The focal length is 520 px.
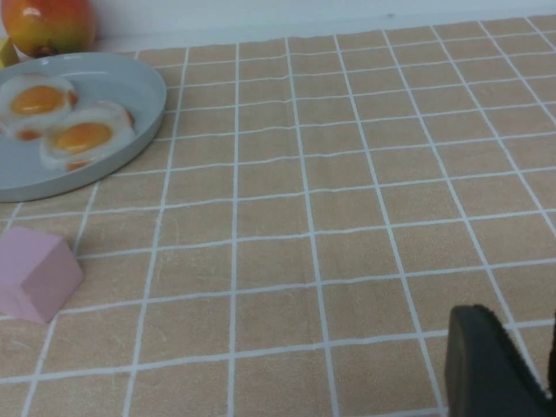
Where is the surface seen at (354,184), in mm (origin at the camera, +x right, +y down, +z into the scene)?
(52, -16, 356)

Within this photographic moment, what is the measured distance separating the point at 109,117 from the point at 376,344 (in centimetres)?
28.1

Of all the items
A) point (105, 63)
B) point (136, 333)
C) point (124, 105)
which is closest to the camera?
point (136, 333)

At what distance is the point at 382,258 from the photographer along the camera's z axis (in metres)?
0.305

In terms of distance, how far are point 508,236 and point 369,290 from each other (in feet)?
0.311

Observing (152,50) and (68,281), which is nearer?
(68,281)

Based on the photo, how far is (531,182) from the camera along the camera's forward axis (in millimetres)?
343

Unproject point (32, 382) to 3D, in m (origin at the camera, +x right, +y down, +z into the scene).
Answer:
(-0.120, 0.085, 0.265)

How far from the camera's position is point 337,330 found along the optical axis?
271 mm

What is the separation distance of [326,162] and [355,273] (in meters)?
0.106

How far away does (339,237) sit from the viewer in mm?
320

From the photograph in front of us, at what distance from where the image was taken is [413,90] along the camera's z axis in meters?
0.439

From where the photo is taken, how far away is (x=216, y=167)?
38.3 centimetres

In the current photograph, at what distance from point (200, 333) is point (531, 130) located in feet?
0.926

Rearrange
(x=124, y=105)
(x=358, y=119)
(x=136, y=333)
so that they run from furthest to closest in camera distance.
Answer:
1. (x=124, y=105)
2. (x=358, y=119)
3. (x=136, y=333)

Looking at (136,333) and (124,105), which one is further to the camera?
(124,105)

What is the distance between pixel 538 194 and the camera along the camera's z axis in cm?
33.3

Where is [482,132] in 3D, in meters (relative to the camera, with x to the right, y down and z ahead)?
(0.153, -0.057, 0.389)

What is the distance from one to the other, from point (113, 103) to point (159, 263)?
0.594 ft

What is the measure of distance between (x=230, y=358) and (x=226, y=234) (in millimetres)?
89

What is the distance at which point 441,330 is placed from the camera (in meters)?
0.265

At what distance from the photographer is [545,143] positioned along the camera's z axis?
0.371m
